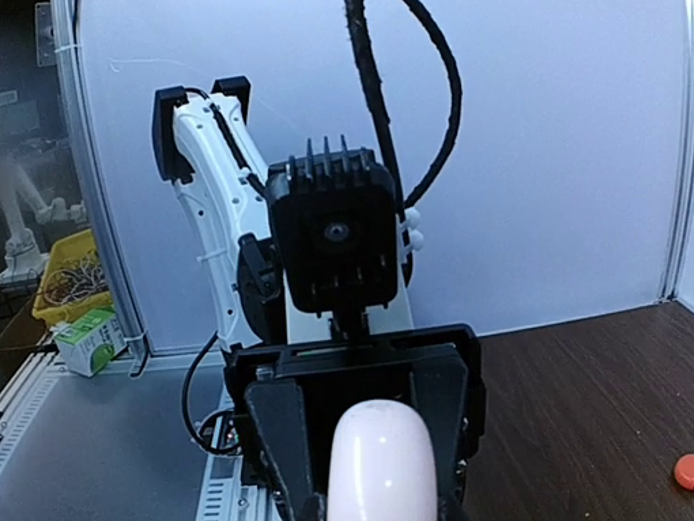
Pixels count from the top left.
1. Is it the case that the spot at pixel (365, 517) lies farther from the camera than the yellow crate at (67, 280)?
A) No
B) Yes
A
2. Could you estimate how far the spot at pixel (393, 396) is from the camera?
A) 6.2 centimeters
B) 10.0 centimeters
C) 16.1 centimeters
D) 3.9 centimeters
C
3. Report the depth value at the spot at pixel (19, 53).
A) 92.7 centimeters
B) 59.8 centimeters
B
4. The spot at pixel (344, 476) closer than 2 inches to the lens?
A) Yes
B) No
B
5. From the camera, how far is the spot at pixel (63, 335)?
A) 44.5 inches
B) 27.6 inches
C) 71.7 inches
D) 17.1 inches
B
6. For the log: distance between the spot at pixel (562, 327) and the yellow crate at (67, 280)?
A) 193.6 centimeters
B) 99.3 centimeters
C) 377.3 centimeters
B
